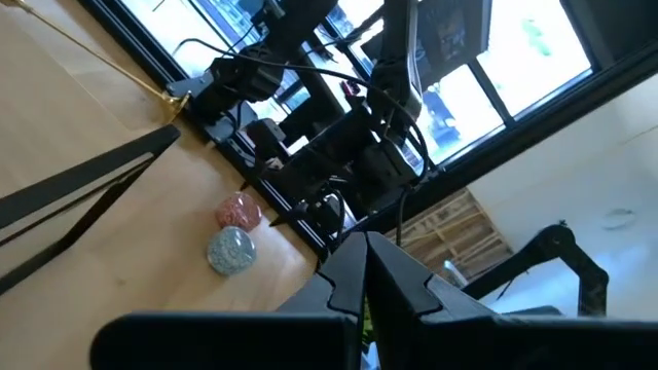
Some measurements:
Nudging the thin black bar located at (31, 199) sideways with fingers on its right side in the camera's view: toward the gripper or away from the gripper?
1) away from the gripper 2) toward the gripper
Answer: 1)
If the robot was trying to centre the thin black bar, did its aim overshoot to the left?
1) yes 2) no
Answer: 2)
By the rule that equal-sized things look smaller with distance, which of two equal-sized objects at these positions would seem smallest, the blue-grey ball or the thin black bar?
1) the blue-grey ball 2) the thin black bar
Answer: 1)
